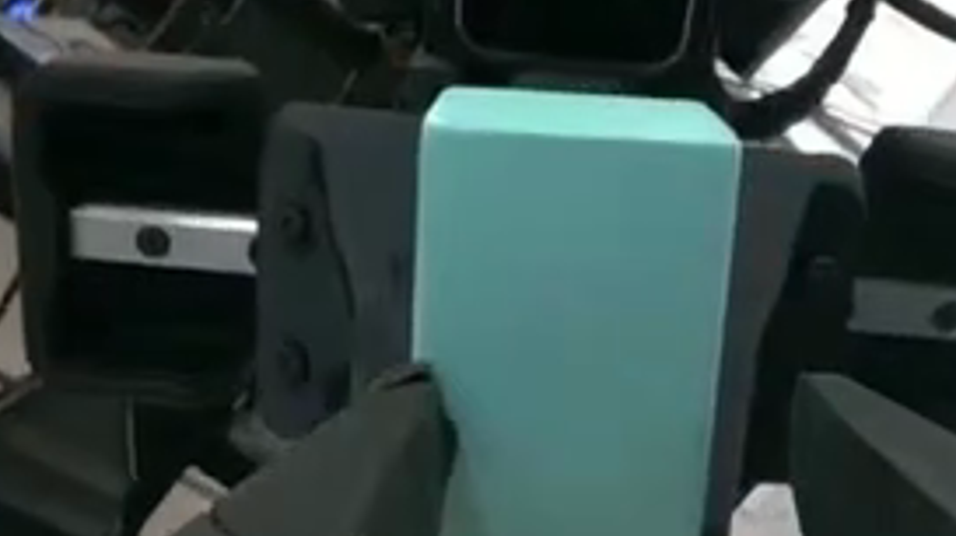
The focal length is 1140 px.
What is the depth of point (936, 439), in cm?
8.9
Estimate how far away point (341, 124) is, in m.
0.168
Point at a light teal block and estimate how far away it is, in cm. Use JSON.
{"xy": [583, 187], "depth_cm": 9.8}
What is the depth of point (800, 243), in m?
0.172
